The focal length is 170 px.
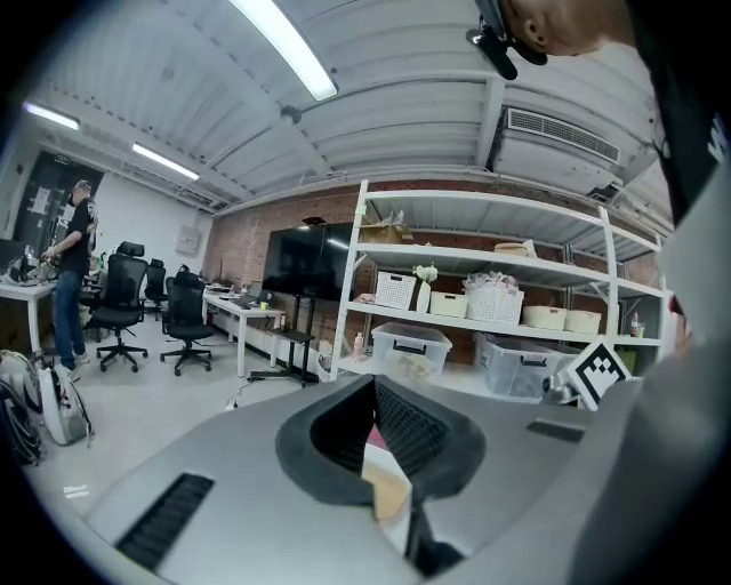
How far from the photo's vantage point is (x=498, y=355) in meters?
0.842

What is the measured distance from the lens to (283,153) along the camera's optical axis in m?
1.936

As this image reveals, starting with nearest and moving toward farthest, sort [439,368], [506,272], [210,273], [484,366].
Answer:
[439,368] → [484,366] → [506,272] → [210,273]

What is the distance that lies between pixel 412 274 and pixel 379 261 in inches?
14.03

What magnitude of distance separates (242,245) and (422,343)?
3431 mm

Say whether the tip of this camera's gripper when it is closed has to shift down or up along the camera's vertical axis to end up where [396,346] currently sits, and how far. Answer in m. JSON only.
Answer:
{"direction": "down", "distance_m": 0.227}

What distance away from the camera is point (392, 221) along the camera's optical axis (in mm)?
1239

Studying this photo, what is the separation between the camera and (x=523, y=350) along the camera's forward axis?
1085mm

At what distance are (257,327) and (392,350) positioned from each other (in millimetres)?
2323

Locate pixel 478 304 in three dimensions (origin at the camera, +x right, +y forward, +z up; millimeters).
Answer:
(718, 1035, -82)

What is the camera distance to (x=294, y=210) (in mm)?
2378

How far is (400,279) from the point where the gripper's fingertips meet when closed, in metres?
1.025

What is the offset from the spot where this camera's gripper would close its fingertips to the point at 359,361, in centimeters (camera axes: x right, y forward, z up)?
(-8.2, 106.6, -44.1)

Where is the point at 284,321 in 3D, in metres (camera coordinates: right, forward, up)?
(-0.835, 1.590, -0.291)

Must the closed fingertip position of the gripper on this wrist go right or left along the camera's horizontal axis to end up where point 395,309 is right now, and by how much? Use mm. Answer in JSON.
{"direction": "right", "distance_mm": 158}

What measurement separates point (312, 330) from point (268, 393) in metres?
0.850

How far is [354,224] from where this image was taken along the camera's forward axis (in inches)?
48.64

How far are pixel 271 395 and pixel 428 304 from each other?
1626mm

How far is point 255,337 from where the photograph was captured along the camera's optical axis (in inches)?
91.08

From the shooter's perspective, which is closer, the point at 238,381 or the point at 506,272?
the point at 506,272

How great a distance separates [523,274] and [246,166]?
394.6 centimetres

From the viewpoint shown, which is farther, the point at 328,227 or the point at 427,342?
the point at 328,227

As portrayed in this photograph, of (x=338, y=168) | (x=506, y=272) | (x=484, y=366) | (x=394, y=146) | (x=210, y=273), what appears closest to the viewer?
(x=484, y=366)

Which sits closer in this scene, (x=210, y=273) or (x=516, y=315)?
(x=516, y=315)

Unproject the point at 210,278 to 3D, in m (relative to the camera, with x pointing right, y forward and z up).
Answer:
(-3.543, 3.044, 0.313)

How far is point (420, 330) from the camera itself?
4.175ft

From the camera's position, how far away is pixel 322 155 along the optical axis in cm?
200.8
